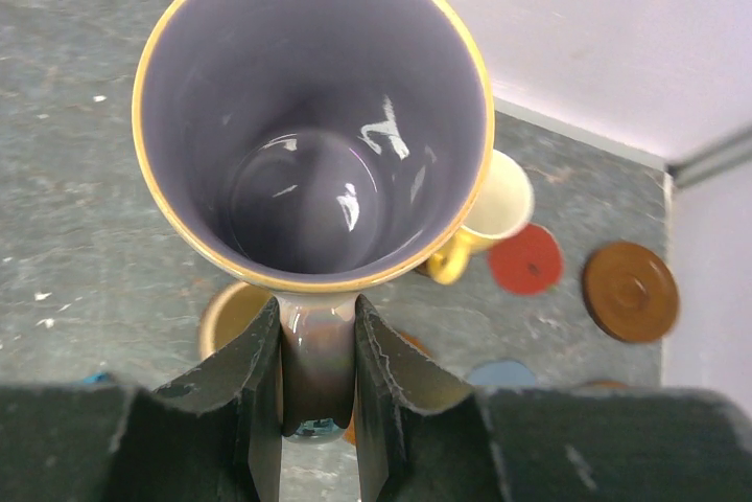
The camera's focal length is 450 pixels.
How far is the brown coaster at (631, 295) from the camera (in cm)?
45.9
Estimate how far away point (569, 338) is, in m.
0.459
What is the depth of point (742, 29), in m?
0.394
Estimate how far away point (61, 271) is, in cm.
40.1
